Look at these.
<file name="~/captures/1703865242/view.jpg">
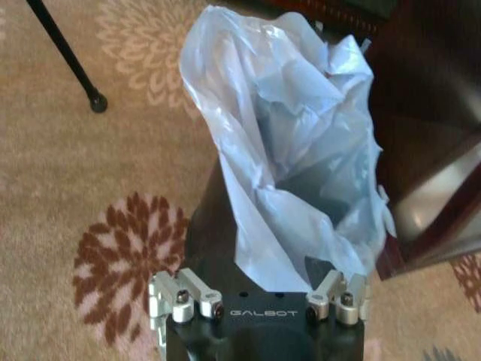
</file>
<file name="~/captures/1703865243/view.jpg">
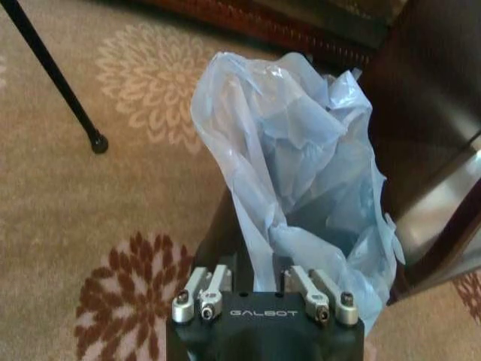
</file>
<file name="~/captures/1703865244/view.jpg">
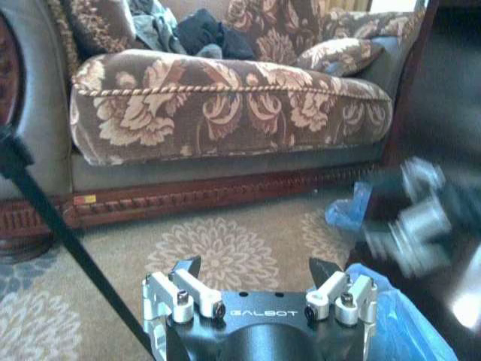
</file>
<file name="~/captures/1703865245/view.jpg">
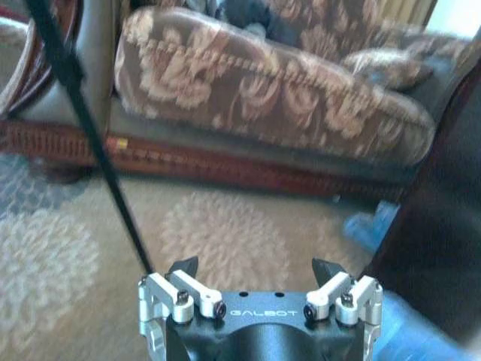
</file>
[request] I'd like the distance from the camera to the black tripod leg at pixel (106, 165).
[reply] 14 inches.
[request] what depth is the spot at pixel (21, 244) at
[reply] 24 inches.
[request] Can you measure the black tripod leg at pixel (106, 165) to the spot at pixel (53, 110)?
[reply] 19 inches.
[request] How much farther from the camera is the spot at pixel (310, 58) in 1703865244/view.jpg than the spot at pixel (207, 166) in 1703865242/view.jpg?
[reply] 29 inches.
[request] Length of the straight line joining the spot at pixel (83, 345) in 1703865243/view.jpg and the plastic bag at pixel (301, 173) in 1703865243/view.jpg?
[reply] 15 inches.
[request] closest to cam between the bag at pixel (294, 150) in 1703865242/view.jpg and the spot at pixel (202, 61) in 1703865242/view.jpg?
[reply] The spot at pixel (202, 61) in 1703865242/view.jpg.
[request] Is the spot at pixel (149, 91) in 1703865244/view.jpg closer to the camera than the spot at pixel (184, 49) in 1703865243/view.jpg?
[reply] Yep.
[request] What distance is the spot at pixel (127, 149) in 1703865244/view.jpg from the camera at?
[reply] 26 inches.
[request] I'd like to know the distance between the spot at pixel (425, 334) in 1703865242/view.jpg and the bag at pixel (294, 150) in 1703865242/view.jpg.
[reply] 23 inches.
